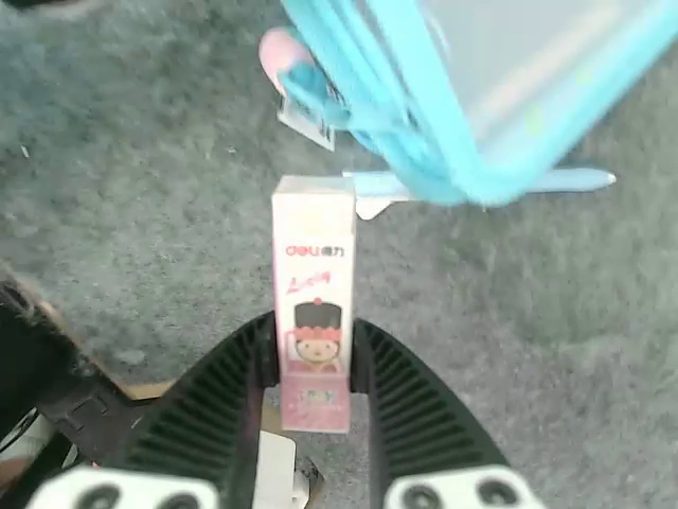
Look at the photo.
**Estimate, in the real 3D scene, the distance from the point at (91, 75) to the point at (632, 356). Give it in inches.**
11.9 inches

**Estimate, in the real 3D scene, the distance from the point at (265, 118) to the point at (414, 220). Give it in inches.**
3.4 inches

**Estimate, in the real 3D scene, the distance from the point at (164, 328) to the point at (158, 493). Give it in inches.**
7.2 inches

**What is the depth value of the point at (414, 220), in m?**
0.235 meters

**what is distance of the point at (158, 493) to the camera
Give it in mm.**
72 millimeters

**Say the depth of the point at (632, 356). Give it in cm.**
26.1 centimeters

